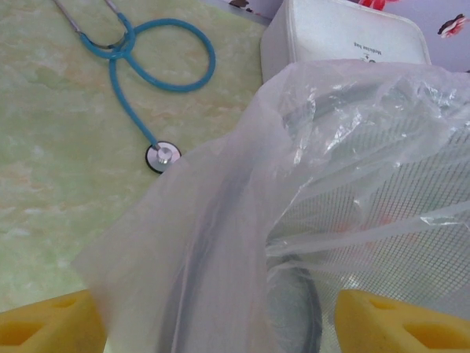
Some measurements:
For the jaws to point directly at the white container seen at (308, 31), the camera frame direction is up.
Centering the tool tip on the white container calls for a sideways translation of 11.5 cm right.
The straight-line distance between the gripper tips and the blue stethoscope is 31.0 cm.
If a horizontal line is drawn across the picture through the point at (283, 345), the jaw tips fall above it.
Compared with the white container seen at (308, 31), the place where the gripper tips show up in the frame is lower.
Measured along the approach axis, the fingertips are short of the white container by 40.8 cm.
